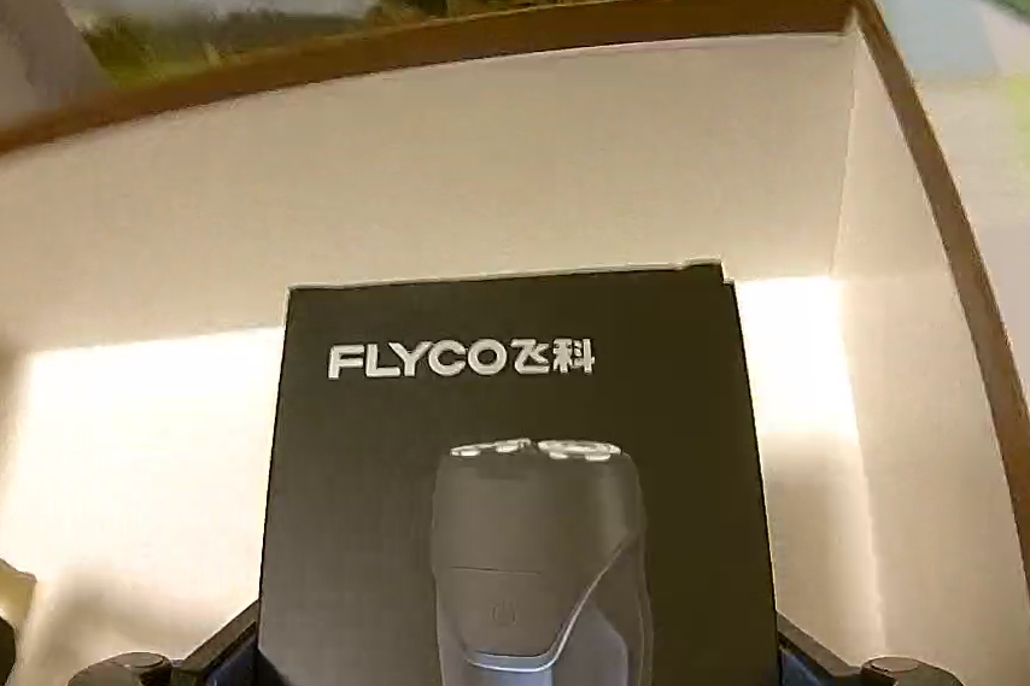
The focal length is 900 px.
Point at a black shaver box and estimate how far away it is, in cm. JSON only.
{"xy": [520, 649], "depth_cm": 11.5}
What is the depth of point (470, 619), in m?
0.117
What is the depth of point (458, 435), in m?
0.130
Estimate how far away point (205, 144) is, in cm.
23.8
